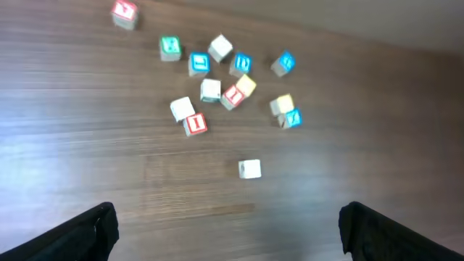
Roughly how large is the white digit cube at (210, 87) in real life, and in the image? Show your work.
Actual span: about 3.9 cm
Edges: (210, 79), (210, 101)
Span in the image = 101 - 79 = 22 px
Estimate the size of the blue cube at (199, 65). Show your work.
Actual span: about 4.0 cm
Edges: (199, 52), (199, 75)
Span in the image = 75 - 52 = 23 px
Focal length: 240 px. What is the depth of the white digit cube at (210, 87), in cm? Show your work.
Distance = focal length * actual span / span in the image = 240 * 3.9 / 22 = 42.5 cm
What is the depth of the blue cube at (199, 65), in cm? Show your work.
Distance = focal length * actual span / span in the image = 240 * 4.0 / 23 = 41.7 cm
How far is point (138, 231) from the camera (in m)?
0.362
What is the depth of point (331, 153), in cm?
51.2
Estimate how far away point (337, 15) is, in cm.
51.0
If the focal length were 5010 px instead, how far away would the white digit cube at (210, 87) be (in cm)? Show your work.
Distance = focal length * actual span / span in the image = 5010 * 3.9 / 22 = 888.1 cm
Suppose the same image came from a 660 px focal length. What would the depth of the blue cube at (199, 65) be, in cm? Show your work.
Distance = focal length * actual span / span in the image = 660 * 4.0 / 23 = 114.8 cm
